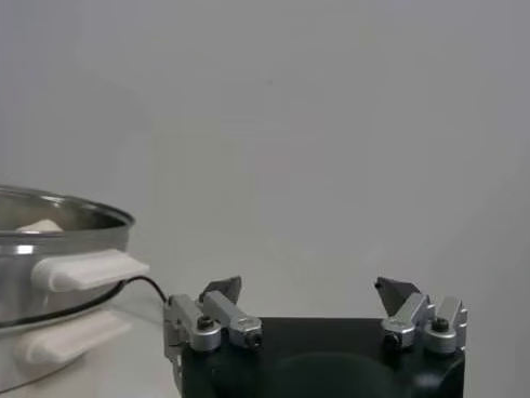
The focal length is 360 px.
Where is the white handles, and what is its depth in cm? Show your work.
Location: (84, 270)
Edges: (31, 278), (143, 263)
Span in pixels = sqrt((143 - 31)^2 + (278 - 263)^2) = 113 px
Real span ≈ 9.0 cm
Distance from the camera = focal length * real span / span in pixels = 360 * 9.0 / 113 = 28.7 cm
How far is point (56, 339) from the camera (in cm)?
28.0
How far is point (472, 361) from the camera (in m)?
0.50
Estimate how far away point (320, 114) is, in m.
0.58
